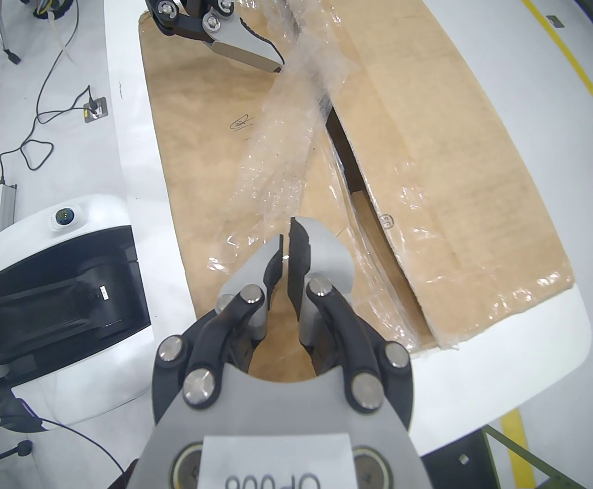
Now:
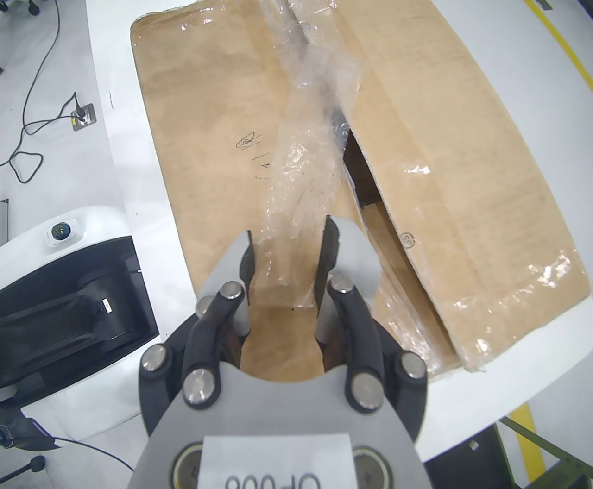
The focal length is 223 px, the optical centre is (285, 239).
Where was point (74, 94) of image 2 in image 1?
[88, 87]
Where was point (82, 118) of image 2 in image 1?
[94, 111]
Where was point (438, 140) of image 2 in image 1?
[421, 129]
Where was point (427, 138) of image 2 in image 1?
[410, 127]
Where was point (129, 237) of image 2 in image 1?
[129, 226]
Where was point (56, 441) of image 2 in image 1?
[43, 424]
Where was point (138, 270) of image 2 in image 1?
[136, 260]
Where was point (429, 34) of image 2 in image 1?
[420, 32]
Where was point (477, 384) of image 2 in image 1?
[464, 386]
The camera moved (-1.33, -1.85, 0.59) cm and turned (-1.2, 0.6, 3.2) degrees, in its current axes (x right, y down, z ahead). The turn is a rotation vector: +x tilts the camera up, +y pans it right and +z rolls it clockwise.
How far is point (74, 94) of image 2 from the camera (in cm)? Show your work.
Match in image 1: (88, 87)
Lens distortion: too large to triangulate
Depth by eye ≈ 99.7 cm
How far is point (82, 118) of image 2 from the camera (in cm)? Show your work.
Match in image 1: (94, 111)
Lens distortion: too large to triangulate
Depth by eye ≈ 97.3 cm
